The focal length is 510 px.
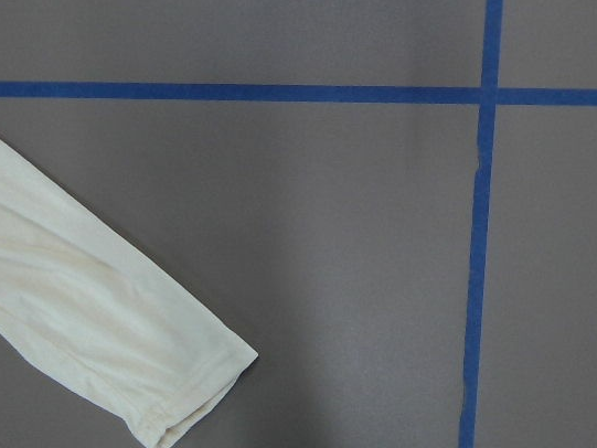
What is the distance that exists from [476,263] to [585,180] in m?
0.08

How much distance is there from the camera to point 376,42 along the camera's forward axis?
308mm

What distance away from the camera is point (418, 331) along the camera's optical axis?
33.0cm

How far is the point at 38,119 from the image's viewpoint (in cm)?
32.8

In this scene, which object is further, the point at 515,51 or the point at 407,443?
the point at 407,443

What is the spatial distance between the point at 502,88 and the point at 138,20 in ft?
0.74

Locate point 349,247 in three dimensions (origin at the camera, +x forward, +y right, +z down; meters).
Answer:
(0.326, 0.032, 0.015)

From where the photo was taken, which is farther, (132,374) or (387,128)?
(132,374)

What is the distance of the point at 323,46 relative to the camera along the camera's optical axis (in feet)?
1.02

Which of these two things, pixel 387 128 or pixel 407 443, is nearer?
pixel 387 128

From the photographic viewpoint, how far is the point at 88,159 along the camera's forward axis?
0.33 meters

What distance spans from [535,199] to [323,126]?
0.14 meters

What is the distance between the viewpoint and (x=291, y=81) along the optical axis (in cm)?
31.4

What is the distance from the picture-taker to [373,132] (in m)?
0.32

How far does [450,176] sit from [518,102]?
2.35 inches

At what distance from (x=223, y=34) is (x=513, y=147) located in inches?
7.54

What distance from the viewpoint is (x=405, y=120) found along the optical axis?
0.31 meters

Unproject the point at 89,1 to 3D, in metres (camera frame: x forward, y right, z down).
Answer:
(0.316, -0.129, -0.138)

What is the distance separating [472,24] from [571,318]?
0.19 m

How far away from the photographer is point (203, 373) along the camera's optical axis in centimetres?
33.6

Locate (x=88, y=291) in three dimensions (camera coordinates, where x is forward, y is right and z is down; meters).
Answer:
(0.336, -0.137, 0.044)
